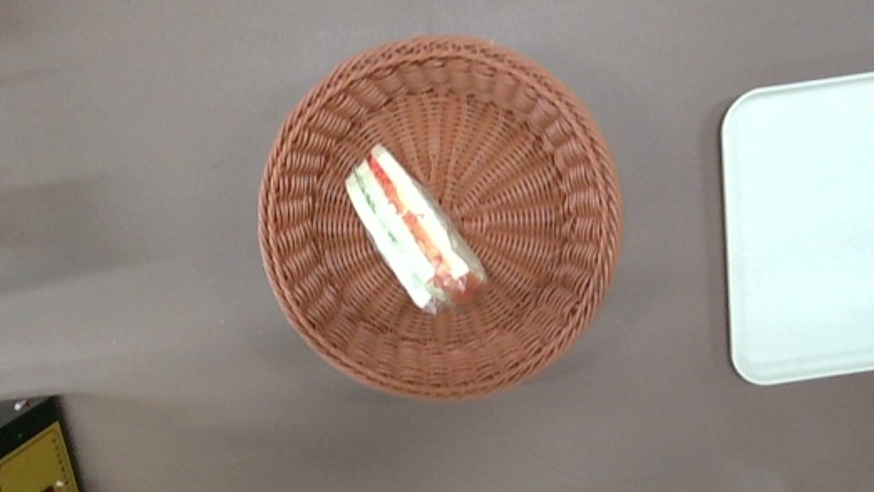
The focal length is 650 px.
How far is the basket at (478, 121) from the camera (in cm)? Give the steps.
Actual size ~ 29.0 cm
Edge pixels: (440, 37), (440, 397)
Size in the image = 397 - 37 = 360 px
Distance from the camera = focal length * actual size / size in the image = 650 * 29.0 / 360 = 52.4 cm
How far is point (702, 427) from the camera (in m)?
0.62
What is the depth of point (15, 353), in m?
0.61
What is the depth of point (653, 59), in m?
0.55
